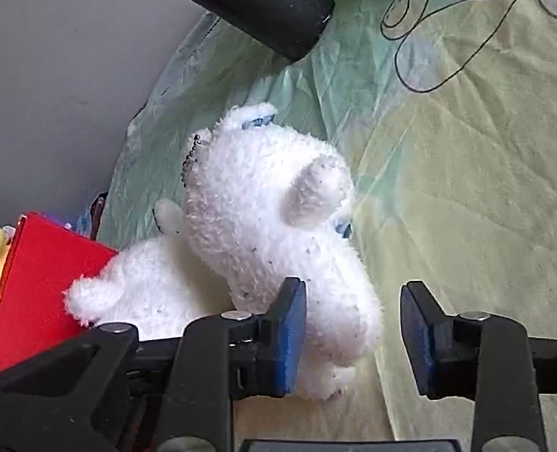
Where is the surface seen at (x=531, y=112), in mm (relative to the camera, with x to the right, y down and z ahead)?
(100, -44, 201)

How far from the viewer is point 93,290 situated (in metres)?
0.275

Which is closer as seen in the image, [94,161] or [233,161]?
[233,161]

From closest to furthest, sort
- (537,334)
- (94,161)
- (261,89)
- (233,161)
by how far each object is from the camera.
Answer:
(537,334)
(233,161)
(261,89)
(94,161)

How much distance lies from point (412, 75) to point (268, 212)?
11.4 cm

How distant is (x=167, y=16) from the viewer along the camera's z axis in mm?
687

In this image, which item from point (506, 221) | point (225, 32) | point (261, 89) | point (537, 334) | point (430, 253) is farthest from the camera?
point (225, 32)

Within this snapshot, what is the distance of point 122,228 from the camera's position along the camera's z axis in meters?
0.617

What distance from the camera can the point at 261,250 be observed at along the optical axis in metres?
0.221

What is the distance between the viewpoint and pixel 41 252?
32.7cm

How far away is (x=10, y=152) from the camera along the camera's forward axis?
3.041ft

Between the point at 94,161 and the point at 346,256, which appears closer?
the point at 346,256

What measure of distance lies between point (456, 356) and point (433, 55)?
0.210 m

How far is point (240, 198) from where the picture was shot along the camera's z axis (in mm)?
238

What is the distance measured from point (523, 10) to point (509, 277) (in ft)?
0.420

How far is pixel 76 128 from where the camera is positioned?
34.22 inches

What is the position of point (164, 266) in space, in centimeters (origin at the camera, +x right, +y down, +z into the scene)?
(-6.3, 2.3, 29.9)

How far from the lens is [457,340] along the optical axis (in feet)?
0.339

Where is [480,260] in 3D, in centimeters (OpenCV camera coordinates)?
(7.5, 1.4, 19.8)

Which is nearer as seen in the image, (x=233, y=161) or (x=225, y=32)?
(x=233, y=161)

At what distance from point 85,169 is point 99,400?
3.085ft

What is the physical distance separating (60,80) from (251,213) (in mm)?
675

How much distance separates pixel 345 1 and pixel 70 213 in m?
0.837
